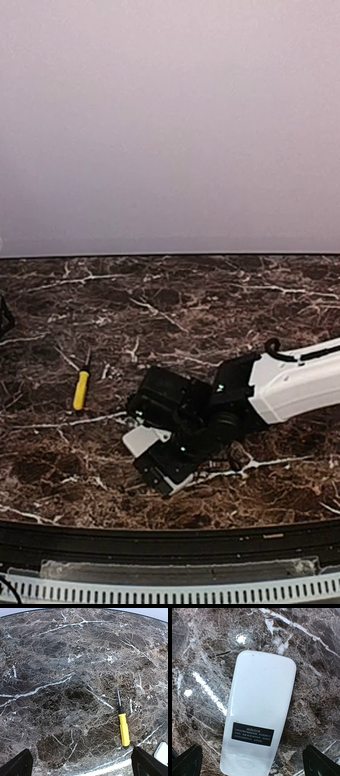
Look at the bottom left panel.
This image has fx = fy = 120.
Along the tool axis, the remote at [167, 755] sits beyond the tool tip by 9.8 cm.
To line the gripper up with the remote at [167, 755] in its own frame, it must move 18.7 cm down.
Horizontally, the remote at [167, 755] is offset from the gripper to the right.
